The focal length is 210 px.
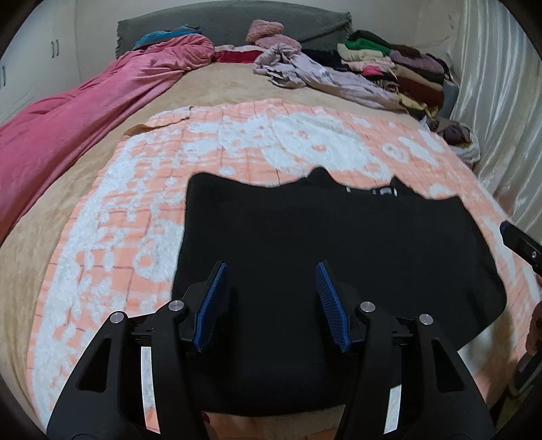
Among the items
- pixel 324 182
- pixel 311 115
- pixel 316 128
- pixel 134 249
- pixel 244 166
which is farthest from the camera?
pixel 311 115

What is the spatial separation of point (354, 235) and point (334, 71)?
131.3 cm

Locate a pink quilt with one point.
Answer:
(84, 111)

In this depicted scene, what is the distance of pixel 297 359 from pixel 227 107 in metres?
0.53

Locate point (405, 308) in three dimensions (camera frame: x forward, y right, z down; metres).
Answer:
(0.150, 0.125, 0.086)

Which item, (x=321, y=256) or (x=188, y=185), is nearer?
(x=321, y=256)

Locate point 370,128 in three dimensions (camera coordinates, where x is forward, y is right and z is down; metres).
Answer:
(0.464, 0.258, -0.226)

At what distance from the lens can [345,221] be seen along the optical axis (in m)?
0.22

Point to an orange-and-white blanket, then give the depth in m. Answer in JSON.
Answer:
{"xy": [237, 142], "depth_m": 0.342}

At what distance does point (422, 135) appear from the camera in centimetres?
52.5

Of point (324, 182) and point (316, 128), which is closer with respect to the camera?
point (324, 182)

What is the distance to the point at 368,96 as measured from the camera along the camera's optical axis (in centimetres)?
63.2

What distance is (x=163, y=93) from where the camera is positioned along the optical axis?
61.7cm

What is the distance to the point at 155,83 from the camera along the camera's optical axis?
57.3 centimetres

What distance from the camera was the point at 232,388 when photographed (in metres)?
0.10

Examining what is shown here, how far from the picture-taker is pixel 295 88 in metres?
0.67

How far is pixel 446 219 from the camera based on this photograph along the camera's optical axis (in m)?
0.24

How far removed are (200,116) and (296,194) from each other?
1.102 ft

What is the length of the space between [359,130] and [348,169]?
0.659 feet

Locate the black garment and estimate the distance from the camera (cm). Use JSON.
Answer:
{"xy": [338, 237], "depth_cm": 20.4}
